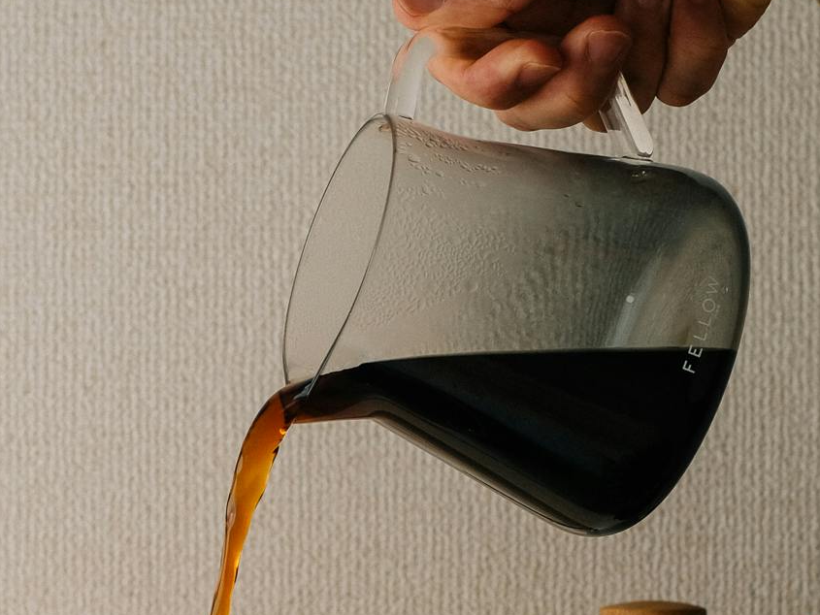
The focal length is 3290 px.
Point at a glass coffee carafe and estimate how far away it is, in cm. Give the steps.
Location: (522, 307)
Edges: (311, 229), (724, 379)
Size in pixels = √((724 − 311)² + (379 − 229)²) = 439 px
Real size ≈ 12.0 cm
Distance from the camera = focal length × real size / size in pixels = 3290 × 12.0 / 439 = 89.9 cm
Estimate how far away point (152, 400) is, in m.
1.176
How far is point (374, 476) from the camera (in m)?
1.173
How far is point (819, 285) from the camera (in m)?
1.172
